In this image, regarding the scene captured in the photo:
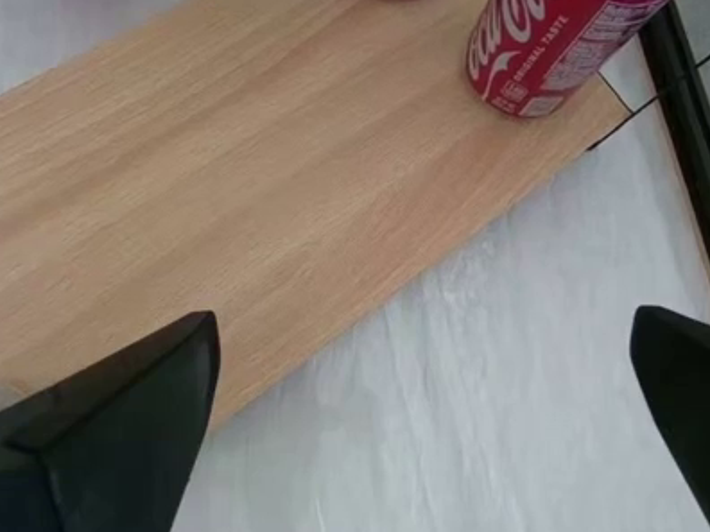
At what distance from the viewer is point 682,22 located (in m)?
0.390

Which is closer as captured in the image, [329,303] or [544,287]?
[329,303]

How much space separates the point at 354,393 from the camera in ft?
1.069

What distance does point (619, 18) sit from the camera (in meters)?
0.229

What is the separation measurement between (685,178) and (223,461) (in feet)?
1.122

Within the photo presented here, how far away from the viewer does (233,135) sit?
301 mm

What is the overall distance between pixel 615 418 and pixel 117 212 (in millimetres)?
301

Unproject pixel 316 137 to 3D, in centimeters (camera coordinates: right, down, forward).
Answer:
(-2.0, -6.9, 30.6)

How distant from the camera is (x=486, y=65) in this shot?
29.3cm

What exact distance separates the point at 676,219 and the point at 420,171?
0.625 ft

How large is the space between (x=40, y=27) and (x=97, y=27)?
33mm

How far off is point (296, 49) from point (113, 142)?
0.109 metres

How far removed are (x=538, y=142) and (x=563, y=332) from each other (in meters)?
0.116

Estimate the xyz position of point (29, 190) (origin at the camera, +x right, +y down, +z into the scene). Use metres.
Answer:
(-0.157, -0.037, 0.281)

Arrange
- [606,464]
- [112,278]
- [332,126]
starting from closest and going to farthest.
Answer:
[112,278] < [332,126] < [606,464]

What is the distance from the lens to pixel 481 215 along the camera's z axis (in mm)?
307

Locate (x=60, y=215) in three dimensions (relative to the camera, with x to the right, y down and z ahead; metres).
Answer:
(-0.142, -0.024, 0.281)

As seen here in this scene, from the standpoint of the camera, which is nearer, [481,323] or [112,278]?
[112,278]

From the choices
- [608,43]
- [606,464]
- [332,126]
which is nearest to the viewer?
[608,43]

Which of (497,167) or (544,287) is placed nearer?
(497,167)

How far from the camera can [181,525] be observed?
11.88 inches

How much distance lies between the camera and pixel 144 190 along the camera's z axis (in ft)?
0.948

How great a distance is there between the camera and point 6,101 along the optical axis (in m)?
0.288
